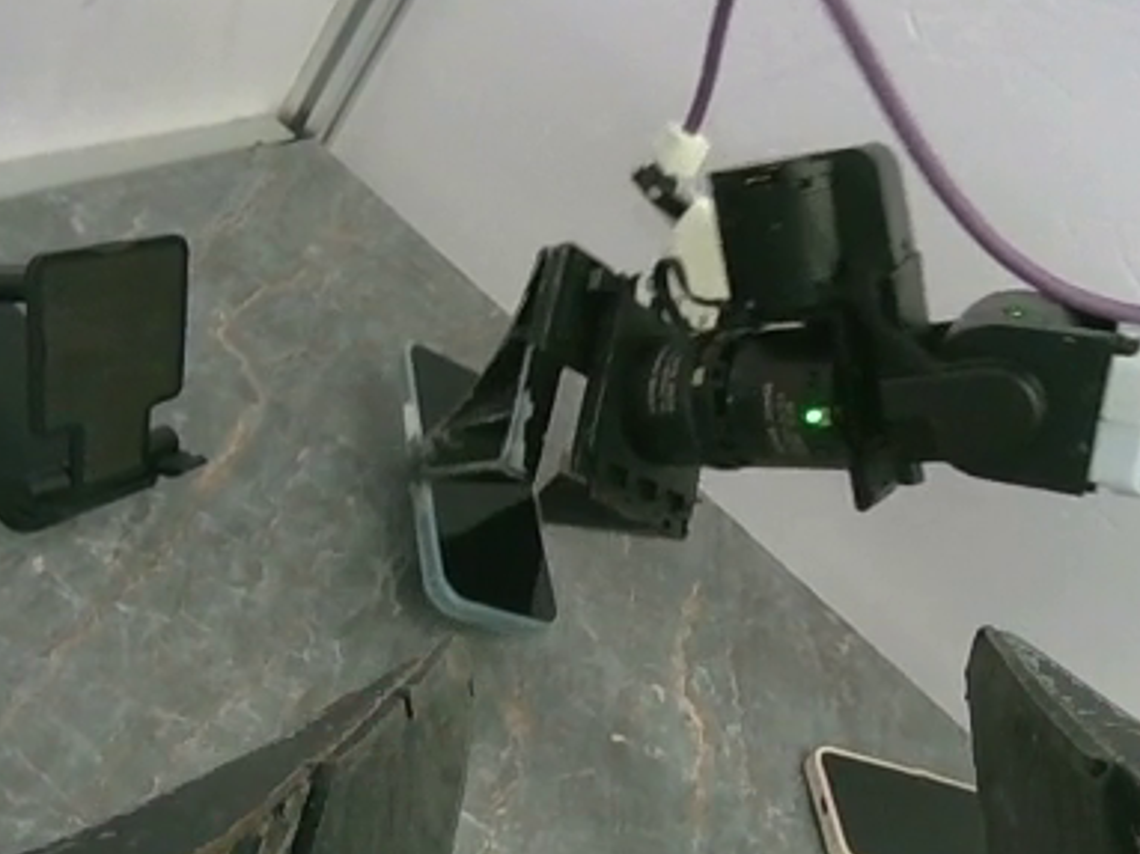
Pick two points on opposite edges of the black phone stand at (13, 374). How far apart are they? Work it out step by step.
Physical size: about 9.6 cm
Edges: (0, 268), (32, 528)
Size in pixels = sqrt((32 - 0)^2 + (528 - 268)^2) = 262 px
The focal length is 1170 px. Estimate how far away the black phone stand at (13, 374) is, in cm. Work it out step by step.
Distance from the camera = focal length * physical size / size in pixels = 1170 * 9.6 / 262 = 42.9 cm
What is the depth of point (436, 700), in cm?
13.0
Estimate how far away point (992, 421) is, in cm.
40.4
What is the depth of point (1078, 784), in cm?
10.0
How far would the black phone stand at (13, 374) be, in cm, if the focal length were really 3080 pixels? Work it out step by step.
Distance from the camera = focal length * physical size / size in pixels = 3080 * 9.6 / 262 = 112.9 cm
